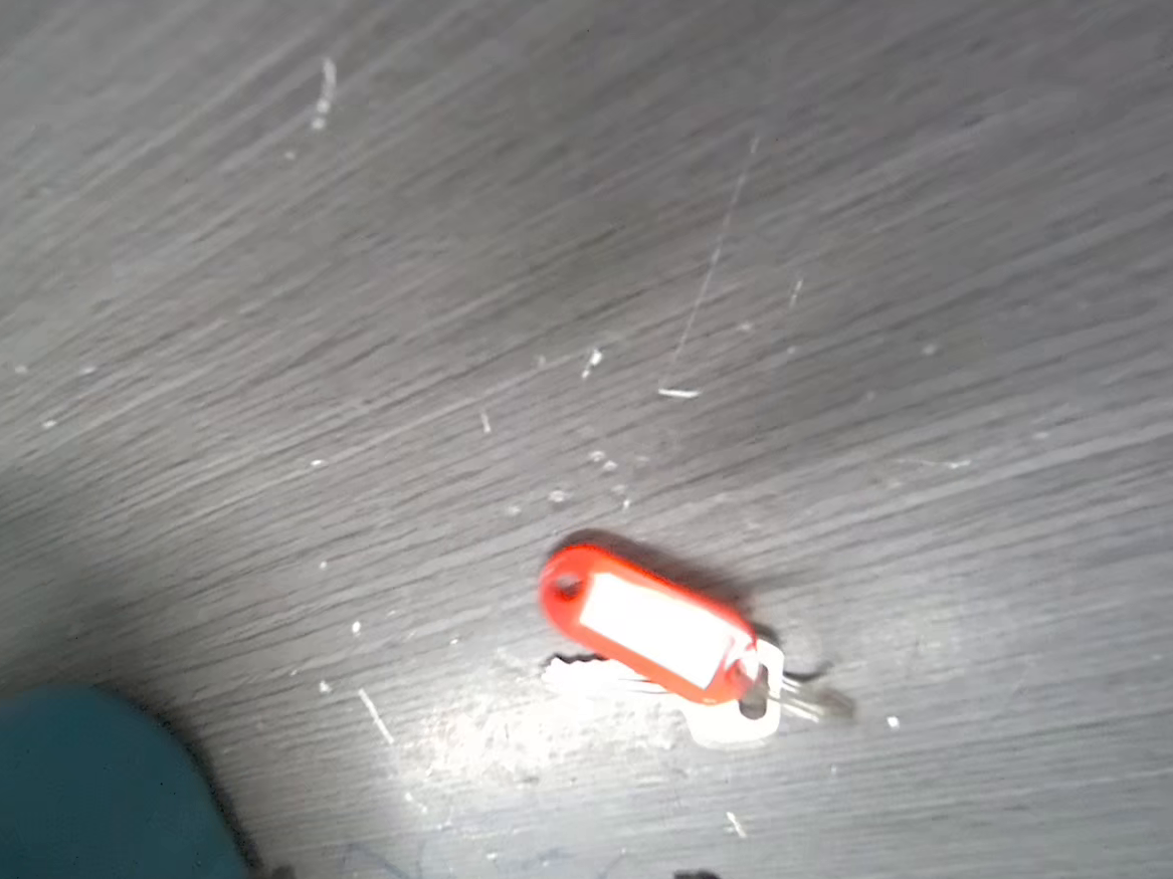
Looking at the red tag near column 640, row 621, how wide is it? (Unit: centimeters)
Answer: approximately 2.0 centimeters
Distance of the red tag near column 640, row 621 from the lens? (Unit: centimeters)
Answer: approximately 14.9 centimeters
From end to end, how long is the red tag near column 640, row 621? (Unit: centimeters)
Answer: approximately 5.1 centimeters
